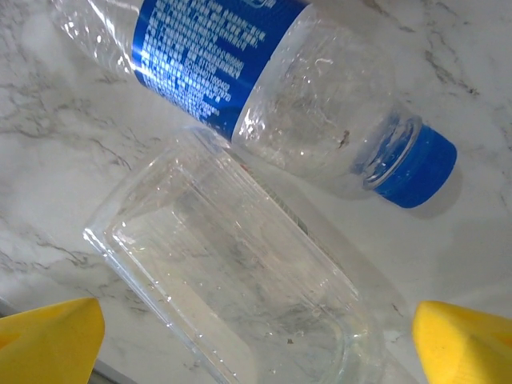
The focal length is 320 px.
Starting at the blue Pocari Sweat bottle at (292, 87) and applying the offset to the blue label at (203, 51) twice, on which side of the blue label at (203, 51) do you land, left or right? Left
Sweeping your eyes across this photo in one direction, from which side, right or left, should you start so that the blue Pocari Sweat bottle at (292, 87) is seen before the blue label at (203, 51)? Right
